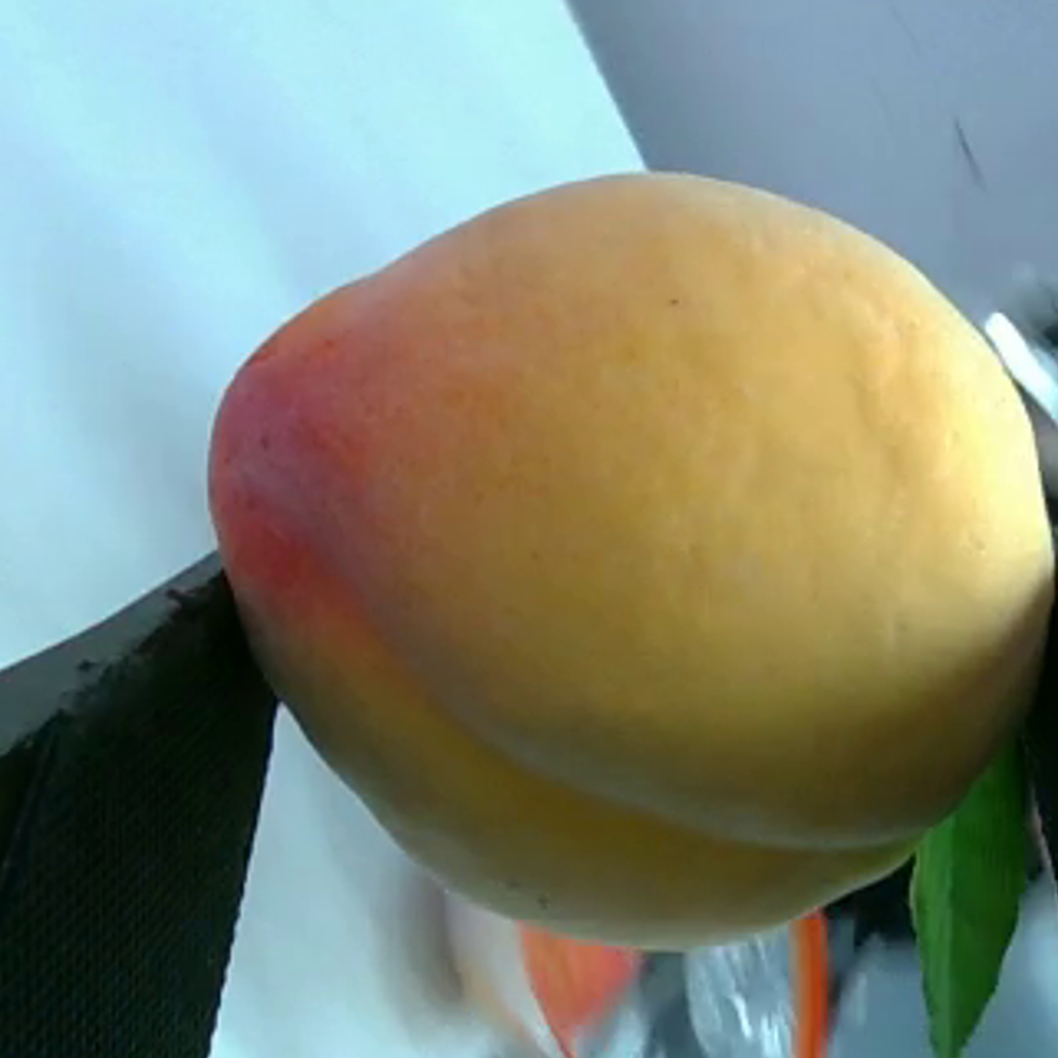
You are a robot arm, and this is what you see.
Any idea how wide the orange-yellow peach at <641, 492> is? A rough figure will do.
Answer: The orange-yellow peach at <641, 492>: about 7 centimetres.
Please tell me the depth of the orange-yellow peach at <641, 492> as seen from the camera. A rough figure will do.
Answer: It's about 10 centimetres away.
